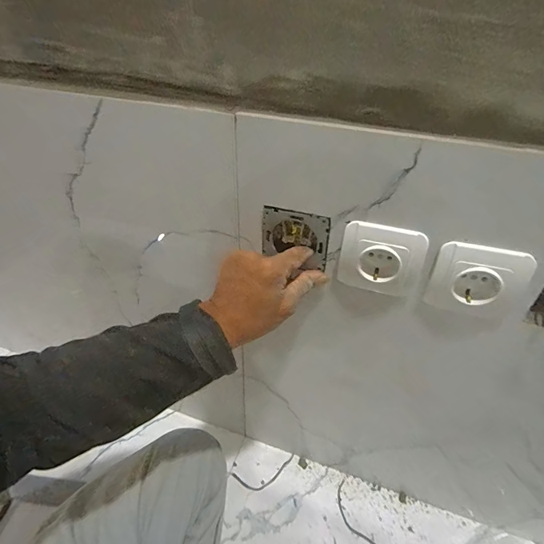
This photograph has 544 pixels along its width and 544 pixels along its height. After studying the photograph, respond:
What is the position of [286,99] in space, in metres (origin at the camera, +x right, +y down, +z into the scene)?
(0.013, -0.155, 0.317)

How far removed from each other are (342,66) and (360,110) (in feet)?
0.122

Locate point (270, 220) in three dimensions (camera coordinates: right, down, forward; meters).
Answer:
(-0.002, -0.055, 0.377)

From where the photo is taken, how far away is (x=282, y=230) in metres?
0.390

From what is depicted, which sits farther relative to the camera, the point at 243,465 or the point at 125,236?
the point at 243,465

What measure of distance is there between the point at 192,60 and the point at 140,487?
519 millimetres

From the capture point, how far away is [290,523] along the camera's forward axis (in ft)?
1.910

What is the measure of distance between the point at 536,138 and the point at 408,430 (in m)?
0.434

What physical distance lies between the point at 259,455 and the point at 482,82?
2.141 ft

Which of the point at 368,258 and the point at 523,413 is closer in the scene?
the point at 368,258

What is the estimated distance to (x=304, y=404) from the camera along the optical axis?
0.568 m

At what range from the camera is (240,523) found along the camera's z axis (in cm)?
57.8

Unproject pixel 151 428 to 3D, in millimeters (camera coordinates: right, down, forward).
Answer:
(-237, 309, 695)

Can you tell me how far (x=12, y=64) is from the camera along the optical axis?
1.290ft

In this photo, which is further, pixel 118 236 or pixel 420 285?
pixel 118 236

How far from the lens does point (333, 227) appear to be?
358mm

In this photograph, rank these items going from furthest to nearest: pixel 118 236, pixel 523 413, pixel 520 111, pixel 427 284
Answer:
pixel 118 236 > pixel 523 413 > pixel 427 284 > pixel 520 111

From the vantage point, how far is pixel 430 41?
0.863 feet

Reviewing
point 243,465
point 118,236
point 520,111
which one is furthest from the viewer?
point 243,465

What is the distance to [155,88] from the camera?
13.87 inches

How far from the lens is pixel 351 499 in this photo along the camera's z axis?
610 millimetres

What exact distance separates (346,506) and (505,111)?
0.622 metres

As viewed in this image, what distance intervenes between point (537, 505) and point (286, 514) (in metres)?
0.376
